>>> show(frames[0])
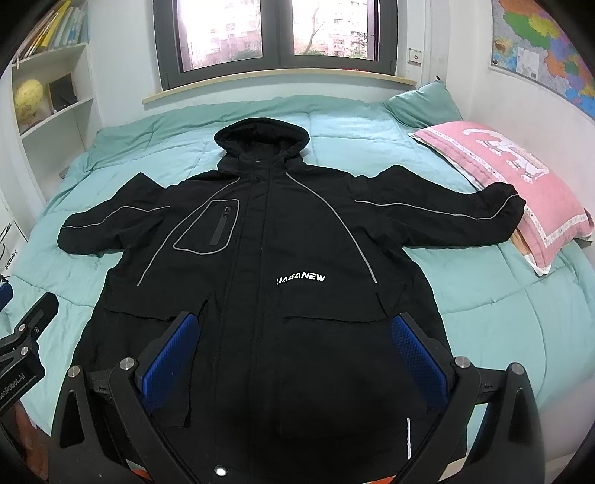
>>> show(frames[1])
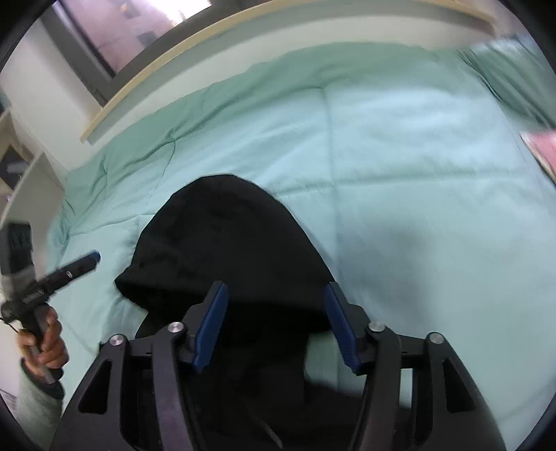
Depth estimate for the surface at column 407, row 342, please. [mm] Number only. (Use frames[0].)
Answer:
89
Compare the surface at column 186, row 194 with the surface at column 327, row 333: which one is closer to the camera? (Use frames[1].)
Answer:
surface at column 327, row 333
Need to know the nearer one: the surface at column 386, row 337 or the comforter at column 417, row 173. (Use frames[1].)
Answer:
surface at column 386, row 337
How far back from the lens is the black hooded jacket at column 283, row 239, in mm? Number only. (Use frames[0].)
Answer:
367
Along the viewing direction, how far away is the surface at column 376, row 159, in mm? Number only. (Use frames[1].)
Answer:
224
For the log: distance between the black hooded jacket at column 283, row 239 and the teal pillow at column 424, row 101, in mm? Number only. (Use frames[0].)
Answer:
858
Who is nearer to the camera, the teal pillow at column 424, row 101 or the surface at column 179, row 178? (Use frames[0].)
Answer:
surface at column 179, row 178
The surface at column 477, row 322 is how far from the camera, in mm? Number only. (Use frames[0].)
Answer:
251
